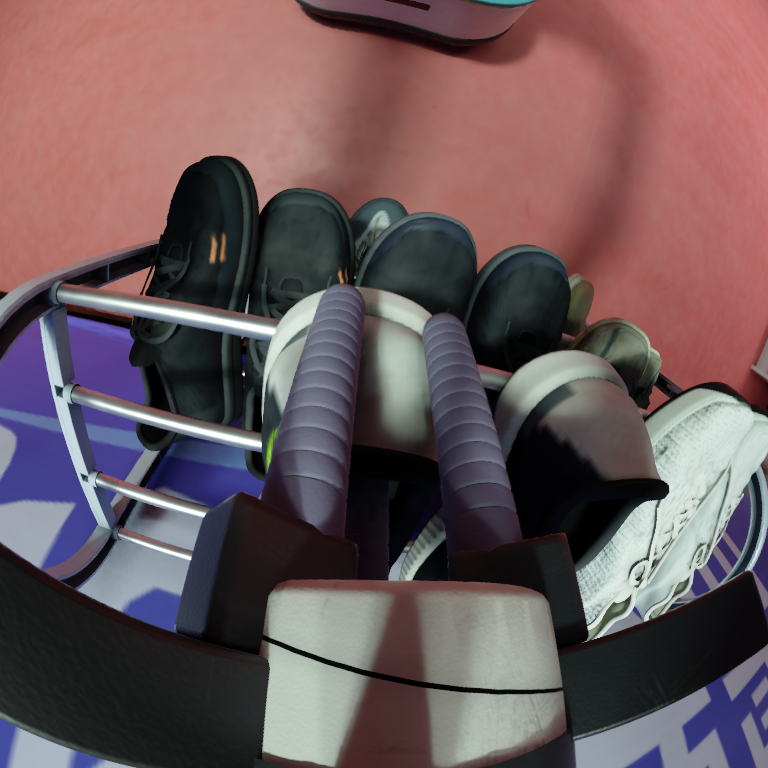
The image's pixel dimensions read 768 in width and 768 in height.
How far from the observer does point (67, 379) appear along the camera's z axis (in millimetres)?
178

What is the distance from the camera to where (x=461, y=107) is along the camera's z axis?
0.578 metres

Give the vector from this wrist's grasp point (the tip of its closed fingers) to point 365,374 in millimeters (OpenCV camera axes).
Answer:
(-7, 18, -25)

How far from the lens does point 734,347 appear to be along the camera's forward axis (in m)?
0.922

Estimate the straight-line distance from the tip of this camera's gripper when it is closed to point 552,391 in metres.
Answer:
0.095

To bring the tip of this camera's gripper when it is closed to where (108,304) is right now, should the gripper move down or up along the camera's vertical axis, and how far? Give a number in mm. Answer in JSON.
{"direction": "up", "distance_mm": 26}

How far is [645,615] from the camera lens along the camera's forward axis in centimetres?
23.9

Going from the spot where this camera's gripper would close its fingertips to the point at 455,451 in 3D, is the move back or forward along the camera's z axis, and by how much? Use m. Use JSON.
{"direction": "back", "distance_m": 0.059}

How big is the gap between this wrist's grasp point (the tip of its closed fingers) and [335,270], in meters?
0.187

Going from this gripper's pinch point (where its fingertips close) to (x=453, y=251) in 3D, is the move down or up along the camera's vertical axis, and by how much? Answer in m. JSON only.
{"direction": "up", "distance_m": 0.098}

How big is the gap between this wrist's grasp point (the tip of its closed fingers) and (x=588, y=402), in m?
0.104

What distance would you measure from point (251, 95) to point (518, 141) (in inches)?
24.03

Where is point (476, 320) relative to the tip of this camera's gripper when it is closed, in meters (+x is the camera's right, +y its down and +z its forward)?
(0.094, -0.044, 0.202)

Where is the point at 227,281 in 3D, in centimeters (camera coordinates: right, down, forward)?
(-13.6, -8.9, 27.1)

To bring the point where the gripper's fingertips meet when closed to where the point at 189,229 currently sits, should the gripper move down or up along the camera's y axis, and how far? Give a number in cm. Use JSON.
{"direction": "up", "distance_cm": 10.9}

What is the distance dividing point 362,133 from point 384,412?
2.417 ft

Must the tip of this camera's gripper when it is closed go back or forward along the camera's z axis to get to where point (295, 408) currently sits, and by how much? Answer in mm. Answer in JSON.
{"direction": "back", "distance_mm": 67}

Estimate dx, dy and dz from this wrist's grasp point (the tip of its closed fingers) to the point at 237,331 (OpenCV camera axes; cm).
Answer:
(-7.8, -0.7, 3.1)

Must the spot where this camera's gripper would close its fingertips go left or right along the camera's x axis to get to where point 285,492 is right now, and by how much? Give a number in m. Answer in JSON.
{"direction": "left", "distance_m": 0.018}

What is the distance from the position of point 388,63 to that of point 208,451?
837 mm
